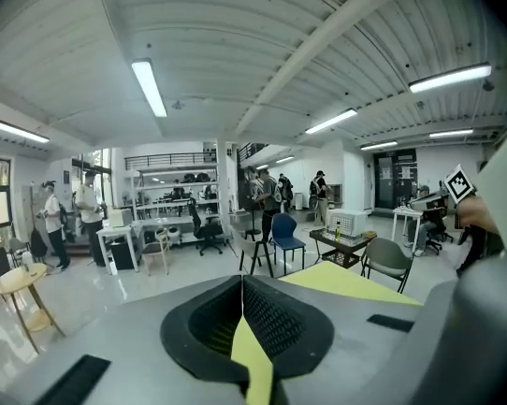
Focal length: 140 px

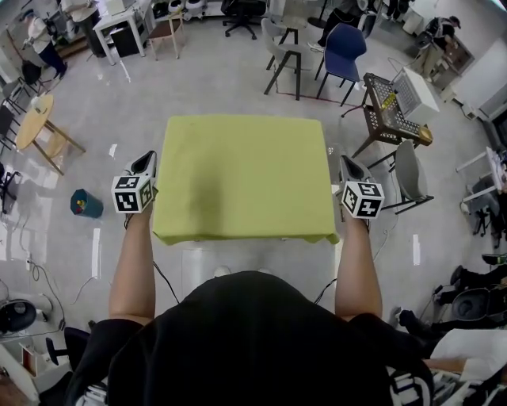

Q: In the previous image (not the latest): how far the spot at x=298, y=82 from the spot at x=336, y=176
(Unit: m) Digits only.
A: 4.31
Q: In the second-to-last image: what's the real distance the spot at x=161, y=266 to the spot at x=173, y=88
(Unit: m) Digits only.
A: 3.58
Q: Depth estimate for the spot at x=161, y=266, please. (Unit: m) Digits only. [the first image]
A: 2.50
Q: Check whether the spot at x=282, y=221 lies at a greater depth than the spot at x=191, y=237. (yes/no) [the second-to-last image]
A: No.
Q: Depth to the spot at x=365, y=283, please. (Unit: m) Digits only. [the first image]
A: 0.61
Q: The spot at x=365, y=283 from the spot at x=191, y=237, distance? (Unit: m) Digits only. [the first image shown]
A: 3.97
